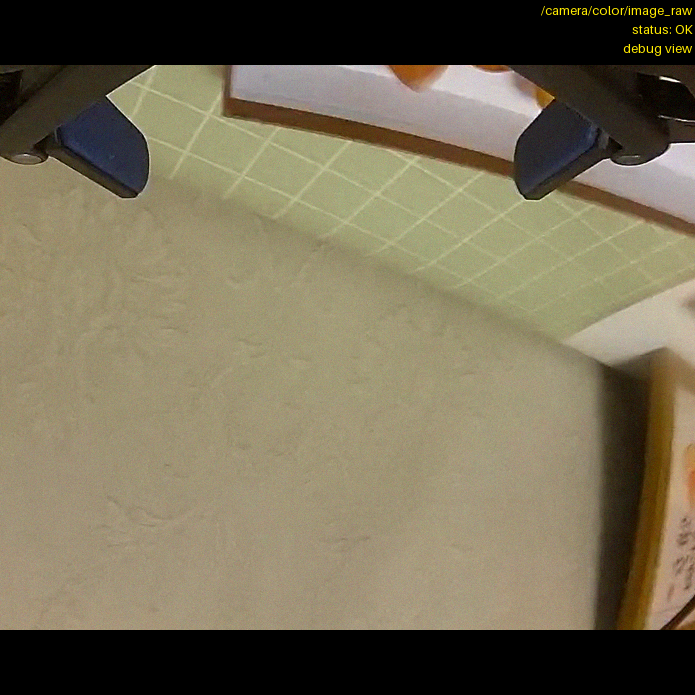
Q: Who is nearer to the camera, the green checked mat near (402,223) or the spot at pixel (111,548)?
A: the spot at pixel (111,548)
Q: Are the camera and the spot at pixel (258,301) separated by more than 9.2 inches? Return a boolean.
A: true
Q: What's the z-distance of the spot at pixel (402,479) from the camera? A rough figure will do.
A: about 16 inches
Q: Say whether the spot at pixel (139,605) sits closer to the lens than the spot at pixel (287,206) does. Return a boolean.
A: true
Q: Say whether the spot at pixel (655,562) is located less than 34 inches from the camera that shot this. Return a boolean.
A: true
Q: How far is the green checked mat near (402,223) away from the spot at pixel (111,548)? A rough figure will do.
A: about 11 inches
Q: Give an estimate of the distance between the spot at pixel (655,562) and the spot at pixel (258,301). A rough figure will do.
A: about 19 inches
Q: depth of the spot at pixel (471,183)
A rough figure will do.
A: about 13 inches
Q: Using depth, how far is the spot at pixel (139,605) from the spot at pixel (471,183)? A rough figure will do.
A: about 13 inches
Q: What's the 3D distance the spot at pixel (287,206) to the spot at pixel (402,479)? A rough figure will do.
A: about 8 inches
